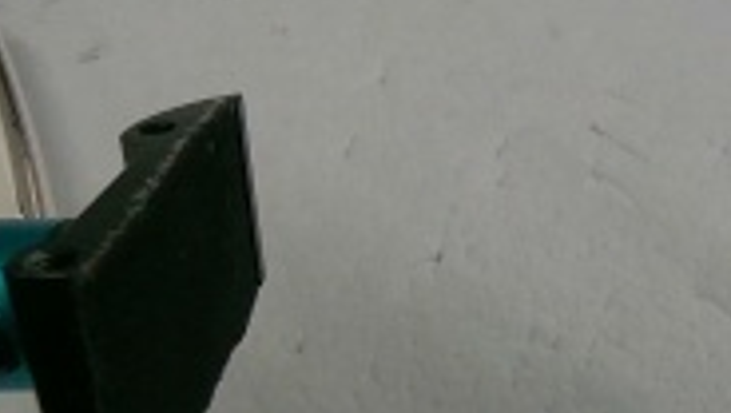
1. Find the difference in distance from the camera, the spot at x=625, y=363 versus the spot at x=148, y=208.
The spot at x=625, y=363 is 54 mm farther back.
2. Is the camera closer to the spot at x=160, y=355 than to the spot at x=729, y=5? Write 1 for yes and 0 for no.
1
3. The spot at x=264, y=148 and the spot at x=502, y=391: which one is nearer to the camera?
The spot at x=502, y=391, by the look of it.
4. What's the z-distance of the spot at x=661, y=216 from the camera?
Looks like 153 mm.
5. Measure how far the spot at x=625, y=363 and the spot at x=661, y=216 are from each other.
It comes to 31 mm.
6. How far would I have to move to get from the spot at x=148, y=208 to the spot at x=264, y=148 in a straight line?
81 mm
